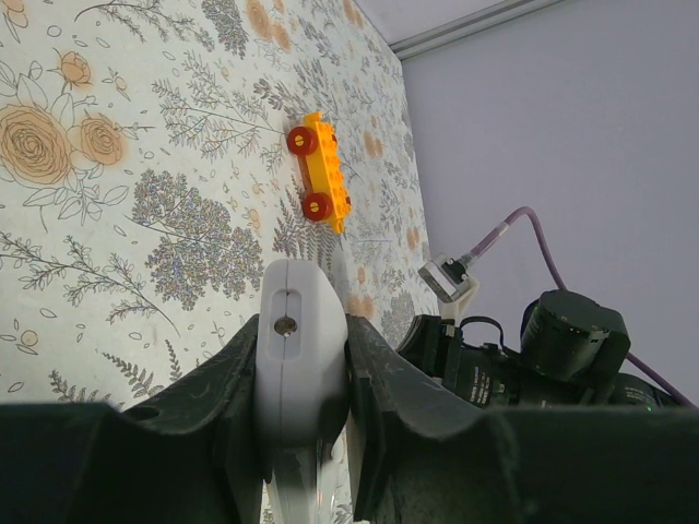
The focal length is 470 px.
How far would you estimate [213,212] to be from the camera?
33.1 centimetres

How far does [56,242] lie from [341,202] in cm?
28.7

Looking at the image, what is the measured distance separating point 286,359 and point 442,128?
87.2 cm

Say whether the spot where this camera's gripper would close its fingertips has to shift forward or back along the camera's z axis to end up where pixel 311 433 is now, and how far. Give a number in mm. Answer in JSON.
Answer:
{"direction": "back", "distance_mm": 50}

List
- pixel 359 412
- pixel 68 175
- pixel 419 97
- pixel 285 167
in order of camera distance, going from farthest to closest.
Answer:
1. pixel 419 97
2. pixel 285 167
3. pixel 68 175
4. pixel 359 412

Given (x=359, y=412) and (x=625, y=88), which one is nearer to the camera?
(x=359, y=412)

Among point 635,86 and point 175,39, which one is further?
point 635,86

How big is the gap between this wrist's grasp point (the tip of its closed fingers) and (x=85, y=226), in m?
0.157

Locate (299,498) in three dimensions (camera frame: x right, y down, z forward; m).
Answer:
(-0.012, 0.057, 0.112)

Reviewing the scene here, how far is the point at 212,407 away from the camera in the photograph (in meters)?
0.075

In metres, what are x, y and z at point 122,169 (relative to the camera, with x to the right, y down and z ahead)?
(-0.131, -0.053, 0.262)

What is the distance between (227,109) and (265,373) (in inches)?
12.43

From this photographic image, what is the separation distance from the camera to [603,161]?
0.792 m

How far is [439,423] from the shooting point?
0.230ft

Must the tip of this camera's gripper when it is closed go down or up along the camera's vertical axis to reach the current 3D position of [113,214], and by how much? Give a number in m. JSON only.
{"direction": "up", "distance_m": 0.047}

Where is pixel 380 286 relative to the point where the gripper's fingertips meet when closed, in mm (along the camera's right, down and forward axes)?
(51, 12, 461)

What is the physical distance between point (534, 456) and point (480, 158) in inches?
35.18

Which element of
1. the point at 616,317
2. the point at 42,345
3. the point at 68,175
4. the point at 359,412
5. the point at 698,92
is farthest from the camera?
the point at 698,92

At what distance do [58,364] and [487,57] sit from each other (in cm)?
87.8

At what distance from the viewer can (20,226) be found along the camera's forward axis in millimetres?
204

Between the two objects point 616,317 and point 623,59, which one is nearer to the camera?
point 616,317

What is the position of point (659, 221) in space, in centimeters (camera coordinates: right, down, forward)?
(48.0, -6.3, 75.7)

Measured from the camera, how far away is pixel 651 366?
75.2 centimetres

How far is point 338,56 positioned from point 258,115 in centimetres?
25.2

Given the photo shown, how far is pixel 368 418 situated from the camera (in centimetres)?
8.6

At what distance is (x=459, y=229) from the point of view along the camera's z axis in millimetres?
884

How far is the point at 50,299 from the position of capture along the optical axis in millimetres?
211
